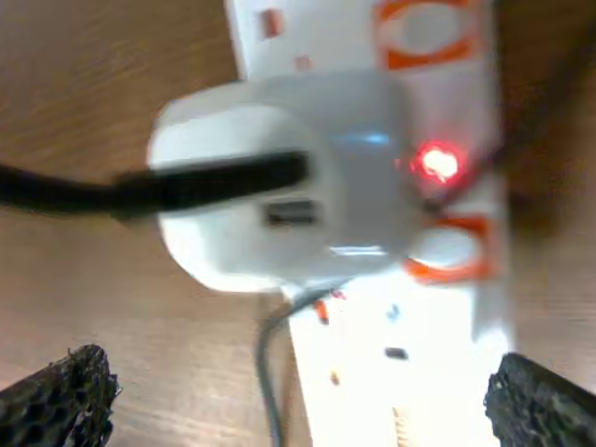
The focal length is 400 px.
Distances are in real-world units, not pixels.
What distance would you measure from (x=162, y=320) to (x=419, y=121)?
166 mm

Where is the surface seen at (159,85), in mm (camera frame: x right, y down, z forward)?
(-58, -58, 169)

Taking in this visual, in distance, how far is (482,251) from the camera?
10.1cm

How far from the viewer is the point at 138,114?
0.180 m

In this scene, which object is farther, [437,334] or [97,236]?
[97,236]

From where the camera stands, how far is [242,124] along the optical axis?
8.3cm

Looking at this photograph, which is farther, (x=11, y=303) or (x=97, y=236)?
(x=11, y=303)

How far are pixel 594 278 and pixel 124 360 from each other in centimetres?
23.1

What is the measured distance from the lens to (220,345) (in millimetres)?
192

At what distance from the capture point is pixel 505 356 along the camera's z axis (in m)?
0.091

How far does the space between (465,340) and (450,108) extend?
0.201 ft

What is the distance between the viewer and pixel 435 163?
0.323 ft

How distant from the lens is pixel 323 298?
0.124 meters

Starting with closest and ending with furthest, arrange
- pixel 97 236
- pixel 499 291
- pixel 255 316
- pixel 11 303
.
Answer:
pixel 499 291 < pixel 255 316 < pixel 97 236 < pixel 11 303

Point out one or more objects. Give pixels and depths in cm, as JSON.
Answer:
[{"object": "red light", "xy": [440, 162], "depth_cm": 9.8}, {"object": "white adapter", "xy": [265, 246], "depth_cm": 8.8}, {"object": "socket", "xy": [397, 354], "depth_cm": 11.7}]

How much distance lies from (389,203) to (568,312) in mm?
80

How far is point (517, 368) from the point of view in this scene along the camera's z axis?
0.085 meters

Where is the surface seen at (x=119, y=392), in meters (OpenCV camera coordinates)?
(-0.108, 0.103, 0.246)
